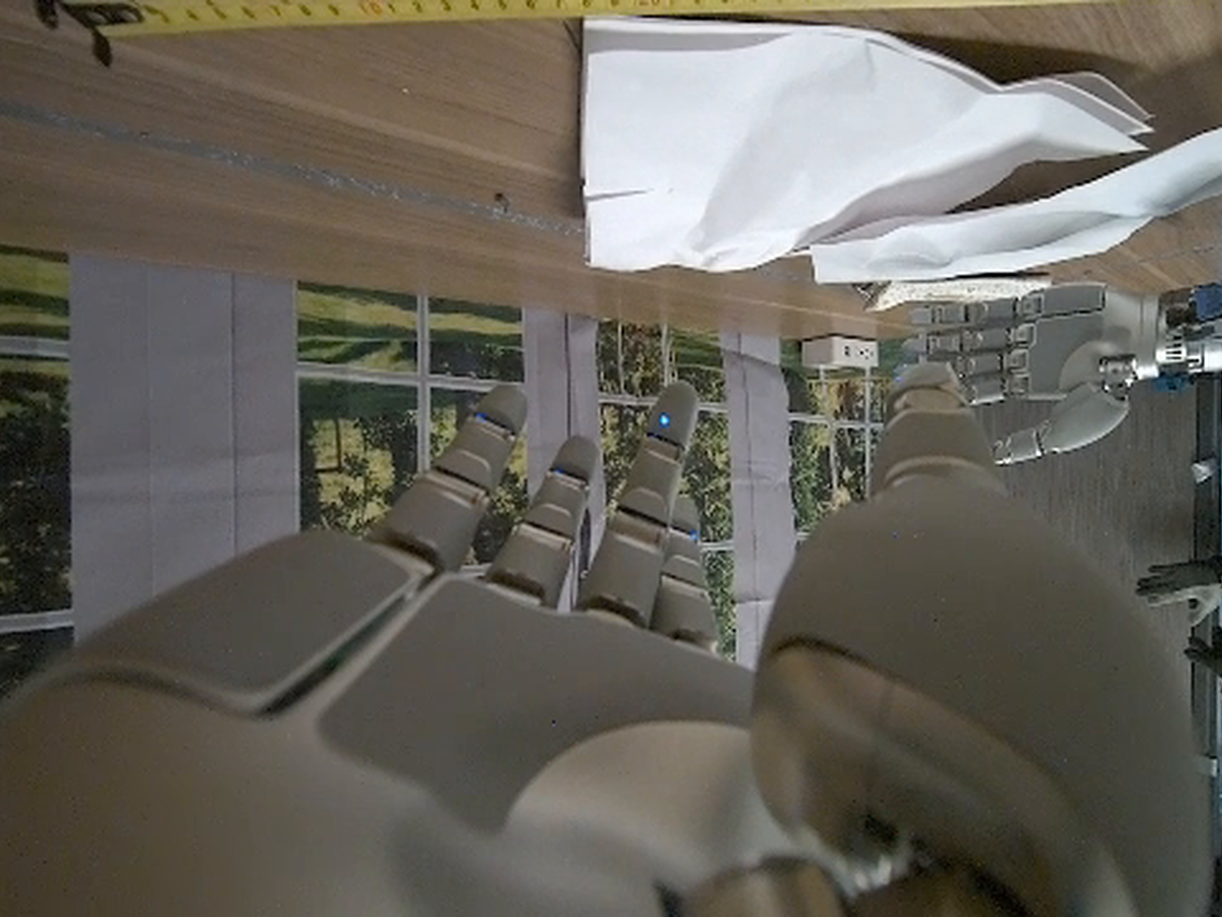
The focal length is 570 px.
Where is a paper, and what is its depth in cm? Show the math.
Position in the image: (777, 136)
Endpoints: (584, 145), (1139, 145)
Size in the image = 1139 - 584 = 555 px
Physical size ≈ 28.1 cm
Distance = focal length * physical size / size in the image = 570 * 28.1 / 555 = 28.9 cm
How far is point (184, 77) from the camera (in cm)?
25.0
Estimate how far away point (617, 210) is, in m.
0.349
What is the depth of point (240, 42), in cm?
22.9
